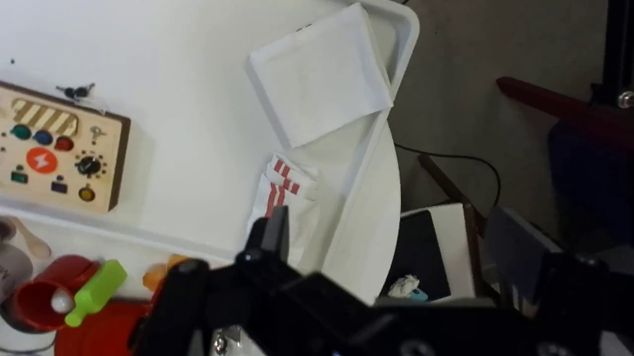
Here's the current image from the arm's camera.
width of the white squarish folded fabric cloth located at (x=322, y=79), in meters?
~0.178 m
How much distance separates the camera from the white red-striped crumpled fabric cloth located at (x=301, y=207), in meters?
~0.559 m
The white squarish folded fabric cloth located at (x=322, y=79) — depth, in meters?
~0.512 m
